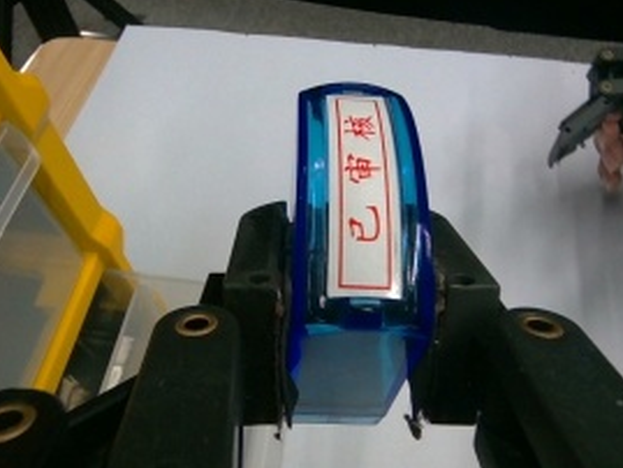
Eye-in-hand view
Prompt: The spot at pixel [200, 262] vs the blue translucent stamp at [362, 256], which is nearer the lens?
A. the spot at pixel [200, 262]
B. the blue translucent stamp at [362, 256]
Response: B.

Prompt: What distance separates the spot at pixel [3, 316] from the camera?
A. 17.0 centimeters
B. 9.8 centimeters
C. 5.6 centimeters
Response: A.

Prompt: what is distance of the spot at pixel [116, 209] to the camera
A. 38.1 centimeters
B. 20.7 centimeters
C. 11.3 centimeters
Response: A.

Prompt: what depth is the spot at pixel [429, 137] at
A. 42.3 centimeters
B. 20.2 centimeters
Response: A.

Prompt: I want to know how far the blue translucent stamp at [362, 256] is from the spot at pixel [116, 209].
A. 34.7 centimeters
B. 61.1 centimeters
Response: A.

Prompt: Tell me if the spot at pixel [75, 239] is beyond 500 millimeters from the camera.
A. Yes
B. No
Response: B.

